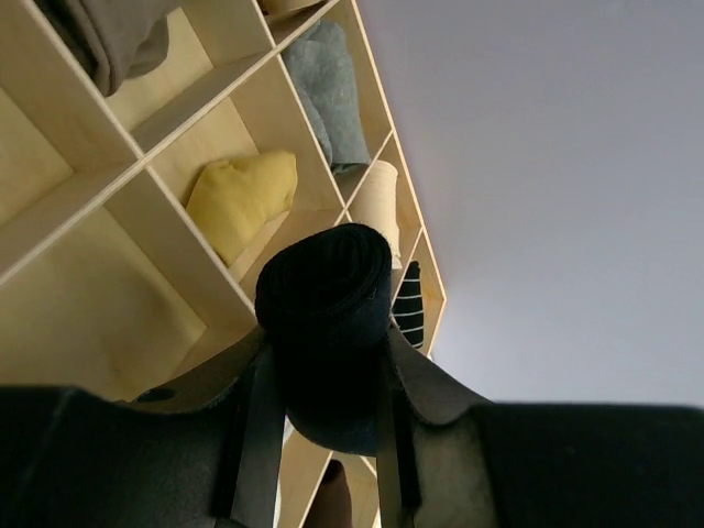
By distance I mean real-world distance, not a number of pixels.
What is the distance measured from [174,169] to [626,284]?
1.275 ft

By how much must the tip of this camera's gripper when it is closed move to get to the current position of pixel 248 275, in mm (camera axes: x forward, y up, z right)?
(122, 12, -58)

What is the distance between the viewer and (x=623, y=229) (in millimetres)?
355

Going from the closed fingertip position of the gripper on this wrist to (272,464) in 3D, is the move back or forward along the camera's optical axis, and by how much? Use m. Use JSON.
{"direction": "back", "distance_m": 0.050}

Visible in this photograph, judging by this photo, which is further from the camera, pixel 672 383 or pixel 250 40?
pixel 672 383

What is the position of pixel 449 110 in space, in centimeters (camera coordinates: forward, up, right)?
(34.7, 12.6, 8.0)

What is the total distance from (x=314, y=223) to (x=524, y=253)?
0.228 meters

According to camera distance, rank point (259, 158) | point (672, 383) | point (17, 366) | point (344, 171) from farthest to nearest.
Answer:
point (672, 383) > point (344, 171) > point (259, 158) > point (17, 366)

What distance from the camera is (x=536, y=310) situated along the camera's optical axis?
0.463 m

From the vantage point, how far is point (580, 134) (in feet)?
1.038

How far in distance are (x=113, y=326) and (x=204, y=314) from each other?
0.161 ft

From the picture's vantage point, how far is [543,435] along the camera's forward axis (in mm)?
32

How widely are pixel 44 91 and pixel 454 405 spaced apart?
0.179m

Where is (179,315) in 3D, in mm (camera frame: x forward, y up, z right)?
(231, -26, -92)

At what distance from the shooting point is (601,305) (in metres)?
0.420

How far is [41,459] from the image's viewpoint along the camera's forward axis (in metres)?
0.031

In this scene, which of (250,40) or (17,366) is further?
(250,40)

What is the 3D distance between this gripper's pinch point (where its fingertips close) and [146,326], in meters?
0.115

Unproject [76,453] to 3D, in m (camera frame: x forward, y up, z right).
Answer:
(0.035, -0.015, -0.022)

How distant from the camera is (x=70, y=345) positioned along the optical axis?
181 mm

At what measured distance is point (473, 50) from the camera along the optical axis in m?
0.306

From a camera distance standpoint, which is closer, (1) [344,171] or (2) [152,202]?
(2) [152,202]

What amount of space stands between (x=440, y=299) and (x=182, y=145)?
33.8cm

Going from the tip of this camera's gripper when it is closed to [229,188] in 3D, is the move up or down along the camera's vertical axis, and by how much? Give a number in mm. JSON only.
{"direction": "up", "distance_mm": 60}

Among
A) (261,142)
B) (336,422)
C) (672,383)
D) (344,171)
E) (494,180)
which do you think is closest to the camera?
(336,422)

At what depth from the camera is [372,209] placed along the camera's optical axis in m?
0.342

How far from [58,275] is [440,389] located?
17.0 centimetres
